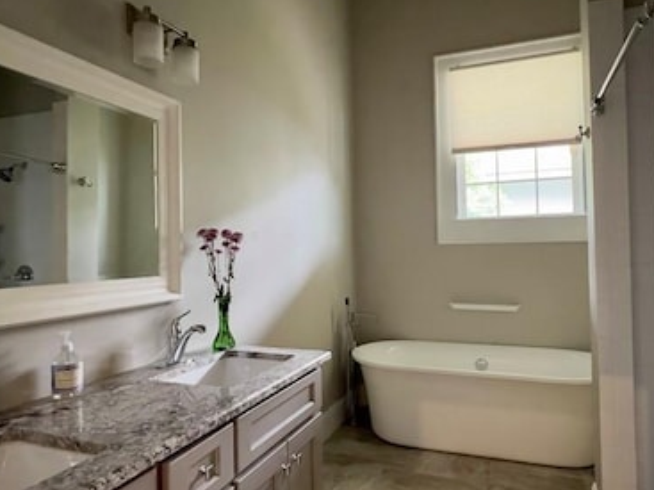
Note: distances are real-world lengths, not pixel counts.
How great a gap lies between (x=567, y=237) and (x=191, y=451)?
8.94ft

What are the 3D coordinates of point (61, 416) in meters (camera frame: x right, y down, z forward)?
(-0.63, 0.41, 1.12)

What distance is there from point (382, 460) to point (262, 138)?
1.92m

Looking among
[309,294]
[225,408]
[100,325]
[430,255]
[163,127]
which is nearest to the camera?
[225,408]

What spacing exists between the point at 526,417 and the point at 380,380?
0.84m

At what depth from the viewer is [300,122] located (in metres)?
2.77

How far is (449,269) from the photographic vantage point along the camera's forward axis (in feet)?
10.7

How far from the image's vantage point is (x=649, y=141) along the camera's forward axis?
5.64 feet

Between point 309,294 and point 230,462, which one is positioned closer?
point 230,462

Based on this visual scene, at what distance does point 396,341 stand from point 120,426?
8.23 feet

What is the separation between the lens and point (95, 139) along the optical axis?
4.89 ft

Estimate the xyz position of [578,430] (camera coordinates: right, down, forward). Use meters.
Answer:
(1.35, 0.99, 2.37)

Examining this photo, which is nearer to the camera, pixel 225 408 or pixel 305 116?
pixel 225 408

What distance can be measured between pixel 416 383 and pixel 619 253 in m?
1.35

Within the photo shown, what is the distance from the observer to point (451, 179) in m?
3.30

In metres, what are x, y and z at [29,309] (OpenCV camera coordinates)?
(-0.77, 0.17, 1.23)

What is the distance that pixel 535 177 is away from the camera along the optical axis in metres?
3.08

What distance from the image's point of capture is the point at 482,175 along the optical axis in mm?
3250

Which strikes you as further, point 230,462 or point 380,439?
point 380,439

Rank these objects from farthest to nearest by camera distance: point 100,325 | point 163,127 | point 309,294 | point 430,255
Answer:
point 430,255 → point 309,294 → point 163,127 → point 100,325

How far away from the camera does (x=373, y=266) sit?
11.5ft

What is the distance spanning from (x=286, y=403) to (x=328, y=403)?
5.37 ft

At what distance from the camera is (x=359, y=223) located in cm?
355
